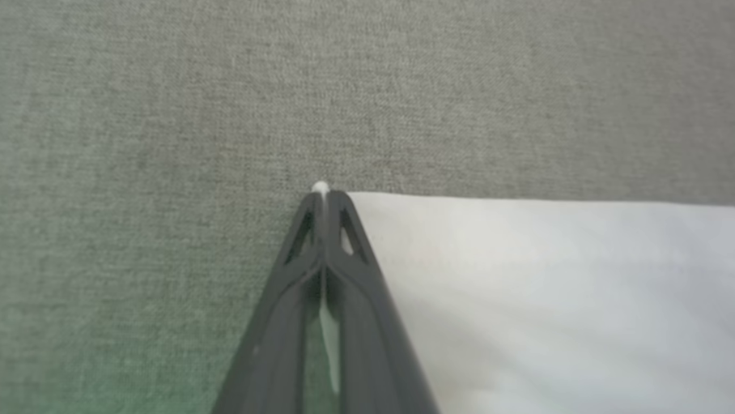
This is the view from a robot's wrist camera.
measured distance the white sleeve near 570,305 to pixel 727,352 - 5.3 cm
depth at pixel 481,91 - 12.1 cm
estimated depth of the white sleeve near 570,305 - 11.1 cm
